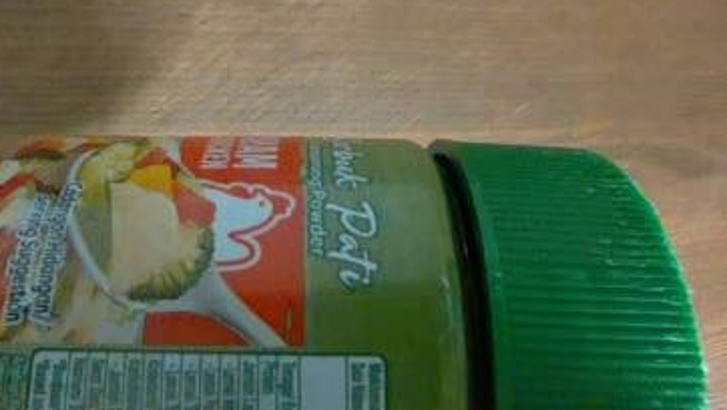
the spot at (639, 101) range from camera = 27 centimeters
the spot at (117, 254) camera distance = 7 centimeters
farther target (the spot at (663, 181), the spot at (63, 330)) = the spot at (663, 181)
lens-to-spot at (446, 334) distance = 7 centimeters
